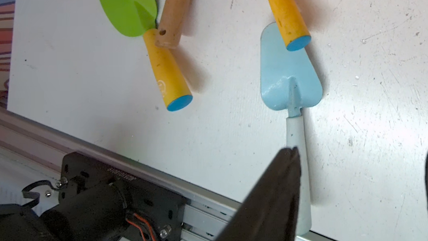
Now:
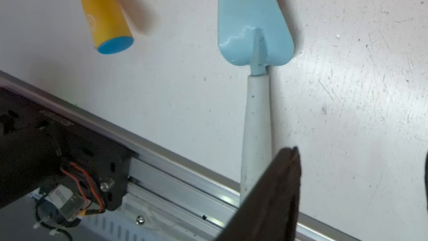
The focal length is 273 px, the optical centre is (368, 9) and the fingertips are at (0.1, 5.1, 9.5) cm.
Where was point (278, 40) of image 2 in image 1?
[308, 85]
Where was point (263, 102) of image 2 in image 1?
[300, 140]
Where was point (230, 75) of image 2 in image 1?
[271, 119]
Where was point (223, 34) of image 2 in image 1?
[264, 85]
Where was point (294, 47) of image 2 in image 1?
[322, 90]
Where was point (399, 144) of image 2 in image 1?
[416, 165]
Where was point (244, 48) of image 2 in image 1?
[281, 95]
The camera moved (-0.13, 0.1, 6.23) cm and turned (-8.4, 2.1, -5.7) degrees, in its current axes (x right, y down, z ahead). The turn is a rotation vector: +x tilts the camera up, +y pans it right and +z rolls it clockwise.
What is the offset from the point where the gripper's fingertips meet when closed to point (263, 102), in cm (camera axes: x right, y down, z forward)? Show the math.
Match in image 1: (300, 140)
Lens distortion: small
Without the rotation = (300, 140) rotated by (8.4, -2.1, 5.7) degrees = (283, 87)
Parallax in x = 283 - 263 = 20 px
Pixels from centre = 283 - 368 = -85 px
Depth = (focal length * move right - pixels from centre * move ahead) / parallax = (273 * (-0.13) - (-85) * 6.23) / 20 = (-35.49 - (-529.55)) / 20 = 494.06 / 20 = 24.7 cm
Right of the camera ~ -9.5 cm
Down from the camera ~ 7.8 cm
From the fingertips = (right, down, depth) - fingertips = (-9.5, 7.8, 24.7) - (0.1, 5.1, 9.5) = (-9.6, 2.7, 15.2) cm
Between the fingers? no
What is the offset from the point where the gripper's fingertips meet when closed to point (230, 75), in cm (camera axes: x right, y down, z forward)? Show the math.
Match in image 1: (271, 119)
Lens distortion: small
Without the rotation = (271, 119) rotated by (8.4, -2.1, 5.7) degrees = (256, 66)
Parallax in x = 256 - 230 = 26 px
Pixels from centre = 256 - 368 = -112 px
Depth = (focal length * move right - pixels from centre * move ahead) / parallax = (273 * (-0.13) - (-112) * 6.23) / 26 = (-35.49 - (-697.76)) / 26 = 662.27 / 26 = 25.5 cm
Right of the camera ~ -12.8 cm
Down from the camera ~ 5.7 cm
From the fingertips = (right, down, depth) - fingertips = (-12.8, 5.7, 25.5) - (0.1, 5.1, 9.5) = (-12.9, 0.6, 16.0) cm
Between the fingers? no
